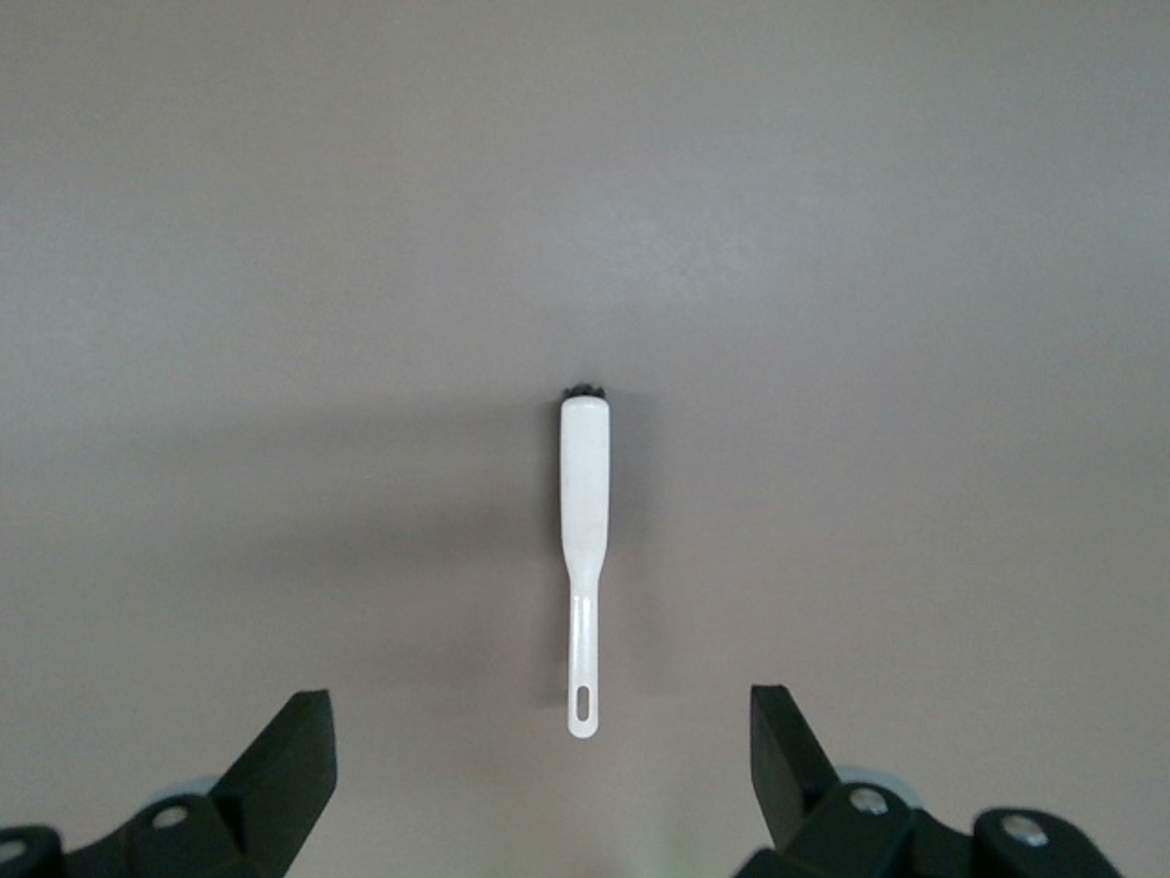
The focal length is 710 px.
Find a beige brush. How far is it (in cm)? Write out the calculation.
Location: (582, 483)
Edges: (585, 396), (585, 738)
Size in the image = 738 − 396 = 342 px
True size ≈ 27.8 cm
Depth = focal length × true size / size in the image = 710 × 27.8 / 342 = 57.7 cm
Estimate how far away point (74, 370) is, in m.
0.601
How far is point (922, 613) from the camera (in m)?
0.650
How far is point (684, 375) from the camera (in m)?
0.608
